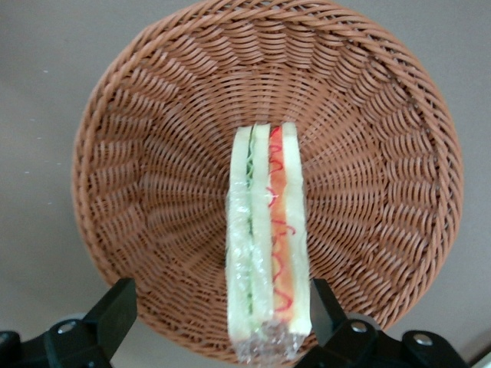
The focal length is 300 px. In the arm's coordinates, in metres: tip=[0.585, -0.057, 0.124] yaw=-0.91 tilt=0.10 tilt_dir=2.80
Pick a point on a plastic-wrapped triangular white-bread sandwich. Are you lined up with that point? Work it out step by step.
Plastic-wrapped triangular white-bread sandwich: pixel (268, 244)
Going straight down, the gripper lands at: (230, 264)
Error right in the picture ≈ 0.023 m
Error up in the picture ≈ 0.013 m
Picture right, in the arm's axes = (cos(yaw), sin(yaw)) = (cos(-0.91), sin(-0.91)) = (0.614, -0.790)
Picture up, in the arm's axes = (-sin(yaw), cos(yaw)) = (0.790, 0.614)
Move = error right × picture right + error up × picture up = 0.023 × (0.614, -0.790) + 0.013 × (0.790, 0.614) = (0.024, -0.010) m
New position = tip + move = (0.585, -0.057) + (0.024, -0.010) = (0.609, -0.067) m
Length of the move = √(0.024² + (-0.010)²) = 0.026 m
Lined up (within 0.02 m)? 0.026 ≥ 0.02, so no
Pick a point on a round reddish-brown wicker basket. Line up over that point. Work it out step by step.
Round reddish-brown wicker basket: pixel (139, 138)
Going straight down, the gripper lands at: (230, 264)
Error right in the picture ≈ -0.089 m
Error up in the picture ≈ 0.074 m
Picture right, in the arm's axes = (cos(yaw), sin(yaw)) = (cos(-0.91), sin(-0.91)) = (0.614, -0.790)
Picture up, in the arm's axes = (-sin(yaw), cos(yaw)) = (0.790, 0.614)
Move = error right × picture right + error up × picture up = -0.089 × (0.614, -0.790) + 0.074 × (0.790, 0.614) = (0.004, 0.116) m
New position = tip + move = (0.585, -0.057) + (0.004, 0.116) = (0.589, 0.059) m
Length of the move = √(0.004² + 0.116²) = 0.116 m
Lined up to begin with (within 0.02 m)? 0.116 ≥ 0.02, so no
